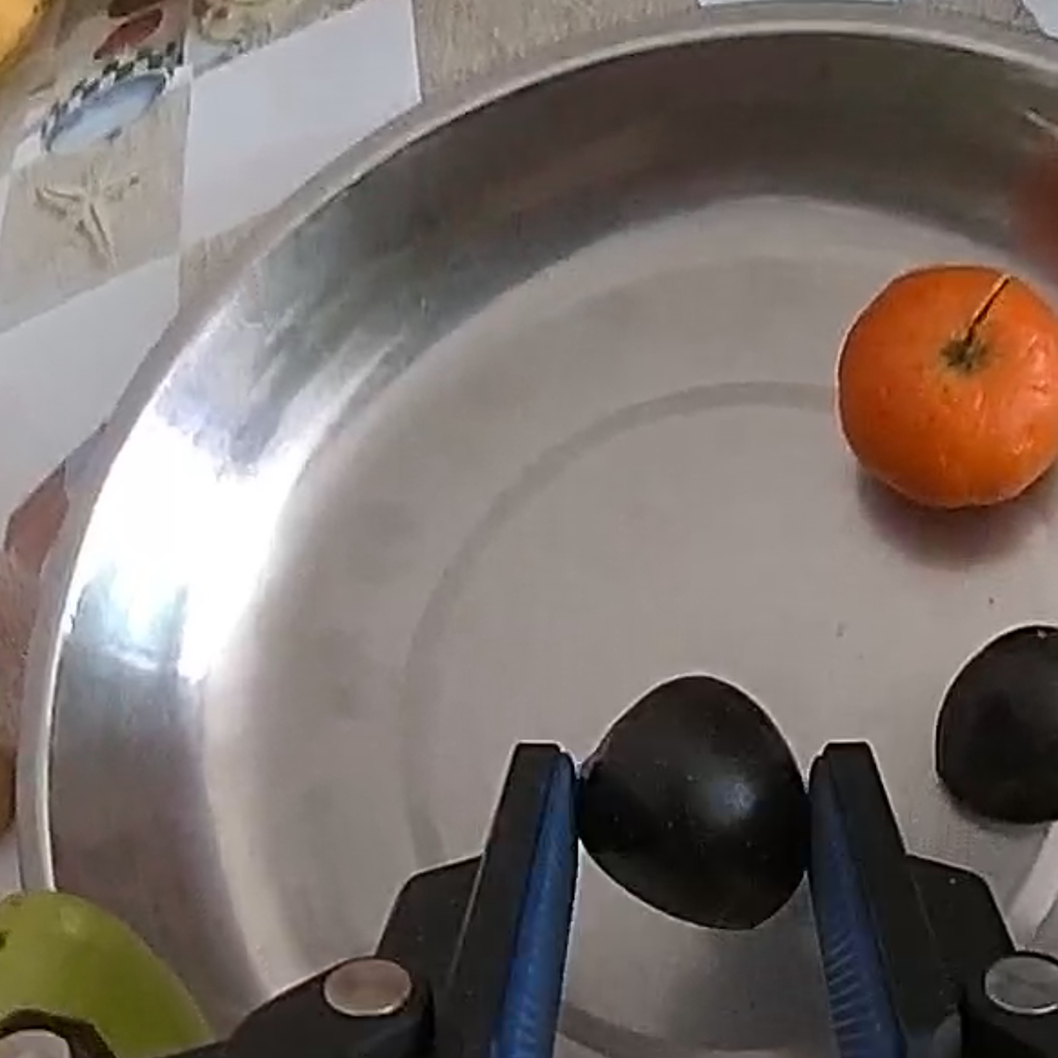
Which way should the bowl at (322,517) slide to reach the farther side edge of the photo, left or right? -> right
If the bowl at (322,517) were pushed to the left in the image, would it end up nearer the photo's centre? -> no
